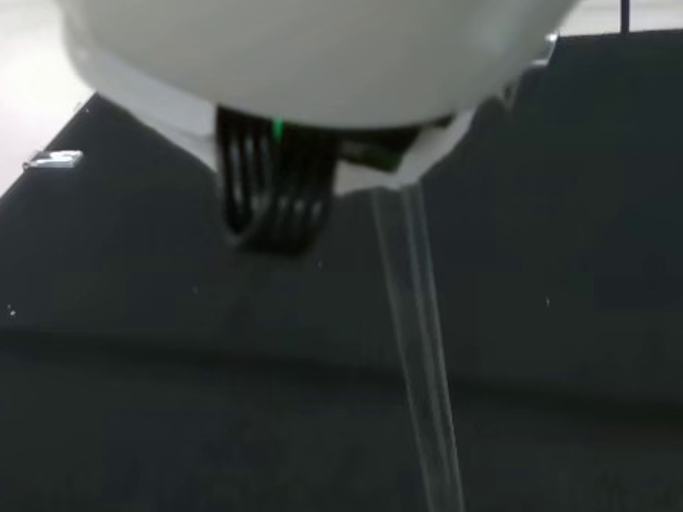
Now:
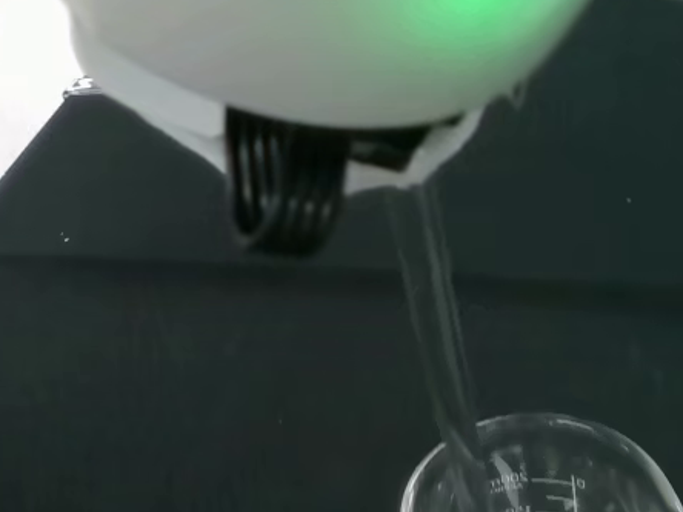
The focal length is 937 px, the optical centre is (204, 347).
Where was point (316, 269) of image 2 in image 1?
[249, 355]
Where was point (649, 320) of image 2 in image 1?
[558, 422]
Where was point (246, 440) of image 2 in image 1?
out of view
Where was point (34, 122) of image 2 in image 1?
[13, 169]
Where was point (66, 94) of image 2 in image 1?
[26, 166]
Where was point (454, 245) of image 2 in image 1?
[381, 337]
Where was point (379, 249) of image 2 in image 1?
[310, 337]
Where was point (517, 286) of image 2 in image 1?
[437, 382]
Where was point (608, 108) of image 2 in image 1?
[534, 207]
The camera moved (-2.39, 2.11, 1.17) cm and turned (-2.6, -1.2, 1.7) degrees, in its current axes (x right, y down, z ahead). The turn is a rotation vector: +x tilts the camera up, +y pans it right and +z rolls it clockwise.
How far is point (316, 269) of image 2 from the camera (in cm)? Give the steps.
Same point in image 1: (249, 355)
Lens distortion: small
With the camera's turn undone = (249, 355) rotated by (2.6, 1.2, -1.7) degrees = (268, 311)
Parallax in x = 268 - 316 = -48 px
Pixels from centre = 268 - 204 = 64 px
Depth = (focal length * move right - pixels from centre * move ahead) / parallax = (937 * (-2.39) - 64 * 1.17) / (-48) = (-2239.43 - 74.88) / (-48) = -2314.31 / (-48) = 48.2 cm
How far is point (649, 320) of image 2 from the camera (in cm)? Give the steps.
Same point in image 1: (558, 422)
Lens distortion: small
With the camera's turn undone = (558, 422) rotated by (2.6, 1.2, -1.7) degrees = (581, 369)
Parallax in x = 581 - 649 = -68 px
Pixels from centre = 581 - 204 = 377 px
Depth = (focal length * move right - pixels from centre * move ahead) / parallax = (937 * (-2.39) - 377 * 1.17) / (-68) = (-2239.43 - 441.09) / (-68) = -2680.52 / (-68) = 39.4 cm
